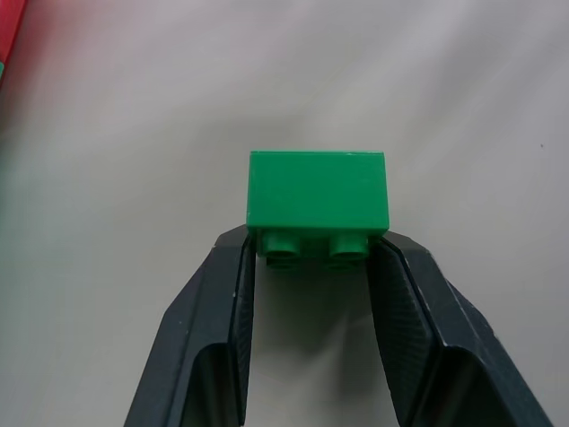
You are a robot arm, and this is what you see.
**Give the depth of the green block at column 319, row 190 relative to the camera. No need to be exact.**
3 inches

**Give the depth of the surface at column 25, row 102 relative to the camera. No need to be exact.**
6 inches

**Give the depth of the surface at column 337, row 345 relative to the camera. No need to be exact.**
4 inches

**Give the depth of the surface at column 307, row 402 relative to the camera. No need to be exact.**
4 inches

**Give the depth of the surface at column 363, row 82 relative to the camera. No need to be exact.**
5 inches

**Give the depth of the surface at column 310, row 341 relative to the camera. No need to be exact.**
4 inches

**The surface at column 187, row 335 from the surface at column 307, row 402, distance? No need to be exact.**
2 inches

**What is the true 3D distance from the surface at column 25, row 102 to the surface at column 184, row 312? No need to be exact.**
6 inches

